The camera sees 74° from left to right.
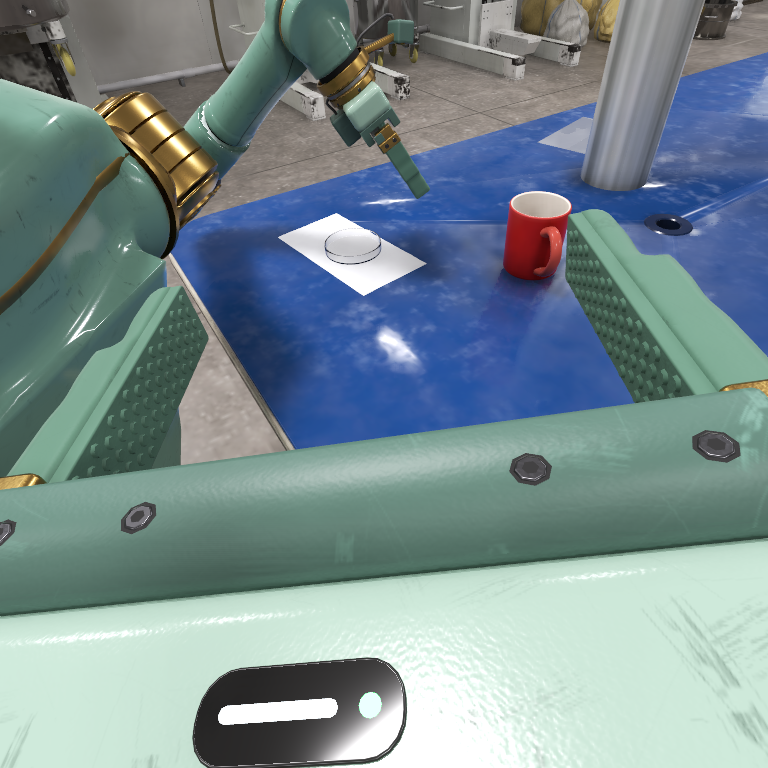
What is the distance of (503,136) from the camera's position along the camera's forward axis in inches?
43.66

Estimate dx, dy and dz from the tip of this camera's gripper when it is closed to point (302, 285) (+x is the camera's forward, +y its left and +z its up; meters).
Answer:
(0.578, 0.114, 0.111)

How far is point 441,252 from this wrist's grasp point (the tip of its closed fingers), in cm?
65.4

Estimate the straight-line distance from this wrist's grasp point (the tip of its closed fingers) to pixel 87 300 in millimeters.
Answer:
270

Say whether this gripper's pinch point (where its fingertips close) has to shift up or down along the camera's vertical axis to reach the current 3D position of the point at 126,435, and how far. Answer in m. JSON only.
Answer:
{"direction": "down", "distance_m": 0.042}

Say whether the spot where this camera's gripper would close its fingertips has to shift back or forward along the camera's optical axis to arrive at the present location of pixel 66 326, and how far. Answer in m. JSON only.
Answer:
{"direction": "forward", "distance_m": 0.167}

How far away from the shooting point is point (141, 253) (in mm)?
386

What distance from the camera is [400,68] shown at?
457.1 centimetres

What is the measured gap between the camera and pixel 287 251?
31.41 inches

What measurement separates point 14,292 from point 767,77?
5.790 feet

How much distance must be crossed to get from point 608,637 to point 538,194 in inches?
28.87

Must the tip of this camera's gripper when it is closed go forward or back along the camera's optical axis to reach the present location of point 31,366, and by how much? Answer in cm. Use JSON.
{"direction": "forward", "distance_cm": 14.3}

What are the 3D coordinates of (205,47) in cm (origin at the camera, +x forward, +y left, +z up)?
(464.3, 164.0, 309.2)

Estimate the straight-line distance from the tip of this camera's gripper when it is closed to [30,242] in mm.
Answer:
239

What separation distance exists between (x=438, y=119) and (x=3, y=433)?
150.17 inches

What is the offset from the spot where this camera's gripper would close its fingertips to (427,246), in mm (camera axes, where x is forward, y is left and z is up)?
(639, -71, 184)

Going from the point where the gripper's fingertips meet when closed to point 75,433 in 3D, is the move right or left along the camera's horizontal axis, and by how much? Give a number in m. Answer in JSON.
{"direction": "left", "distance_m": 0.060}

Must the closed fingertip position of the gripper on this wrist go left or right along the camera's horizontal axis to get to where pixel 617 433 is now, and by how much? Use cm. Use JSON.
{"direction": "right", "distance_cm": 3.2}

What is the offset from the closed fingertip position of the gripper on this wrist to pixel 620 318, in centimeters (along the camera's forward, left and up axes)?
(-4.2, -5.3, -1.7)

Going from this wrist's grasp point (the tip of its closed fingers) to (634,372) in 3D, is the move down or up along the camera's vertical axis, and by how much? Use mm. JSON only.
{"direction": "down", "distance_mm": 28}
